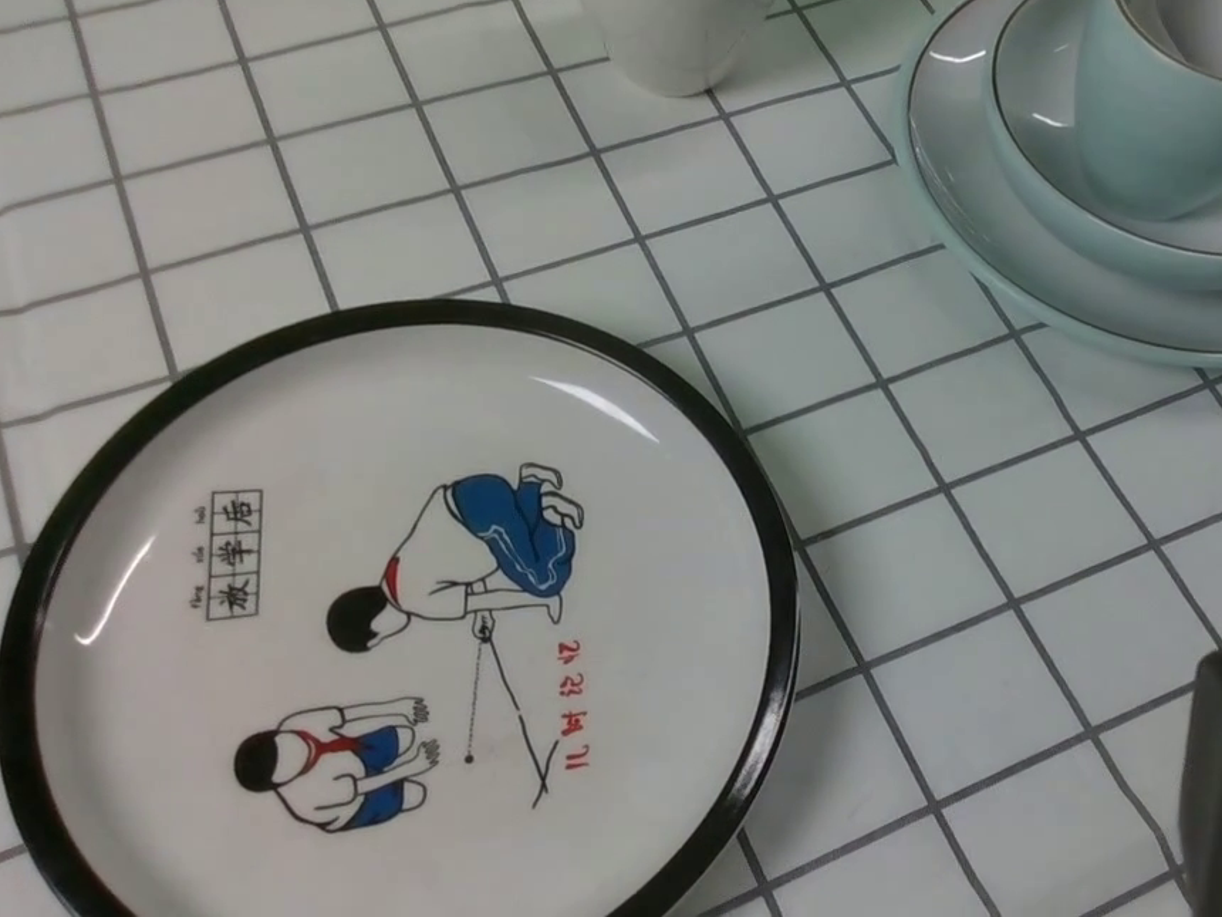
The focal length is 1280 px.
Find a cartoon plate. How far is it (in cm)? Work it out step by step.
Location: (401, 637)
Opposite edges: (12, 609), (795, 609)
Span in pixels = 795 − 12 = 783 px
Real span ≈ 18.7 cm
Distance from the camera = focal length × real span / span in pixels = 1280 × 18.7 / 783 = 30.6 cm
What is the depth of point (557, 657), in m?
0.329
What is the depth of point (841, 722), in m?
0.334
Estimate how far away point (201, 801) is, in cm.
30.2
